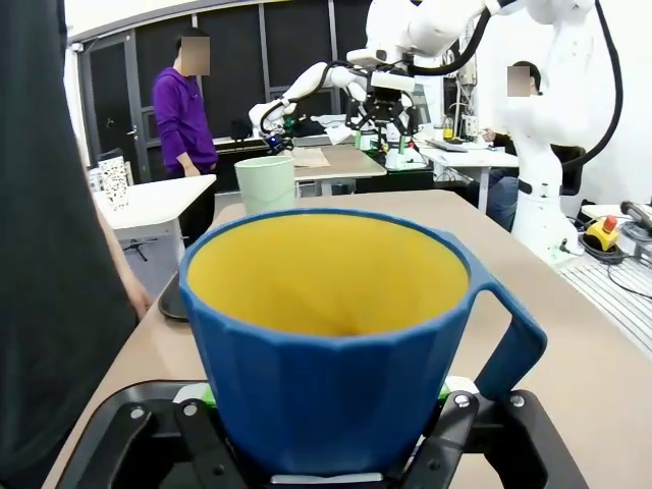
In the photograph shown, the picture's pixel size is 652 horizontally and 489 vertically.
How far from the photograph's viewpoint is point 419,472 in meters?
0.072

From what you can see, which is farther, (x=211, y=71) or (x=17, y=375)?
(x=211, y=71)

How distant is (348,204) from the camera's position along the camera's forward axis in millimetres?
857

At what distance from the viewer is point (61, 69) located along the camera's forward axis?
32.5cm

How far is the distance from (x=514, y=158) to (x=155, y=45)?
4282mm

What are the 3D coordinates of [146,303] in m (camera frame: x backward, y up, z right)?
(-0.578, -0.091, -0.307)

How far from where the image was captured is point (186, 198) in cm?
109.6

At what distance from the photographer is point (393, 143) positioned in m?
1.840

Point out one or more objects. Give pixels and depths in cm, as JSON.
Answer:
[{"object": "mug", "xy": [341, 347], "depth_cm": 6.1}]

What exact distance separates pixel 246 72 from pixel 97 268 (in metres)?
4.305

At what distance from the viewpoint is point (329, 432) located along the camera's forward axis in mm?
72

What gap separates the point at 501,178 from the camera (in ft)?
7.325

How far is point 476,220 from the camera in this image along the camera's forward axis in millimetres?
717

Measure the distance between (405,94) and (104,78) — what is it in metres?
4.798

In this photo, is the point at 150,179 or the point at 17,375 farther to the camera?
the point at 150,179

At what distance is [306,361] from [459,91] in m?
4.571

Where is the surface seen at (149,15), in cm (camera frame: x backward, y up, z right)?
(-355.8, 291.3, -218.8)

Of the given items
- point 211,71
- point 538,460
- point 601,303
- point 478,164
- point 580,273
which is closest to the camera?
point 538,460
